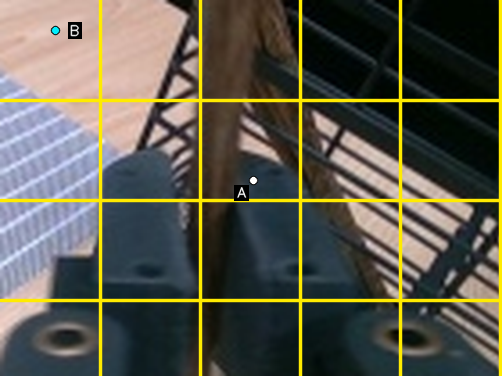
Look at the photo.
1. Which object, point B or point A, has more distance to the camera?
point B
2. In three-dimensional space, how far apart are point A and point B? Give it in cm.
37.7
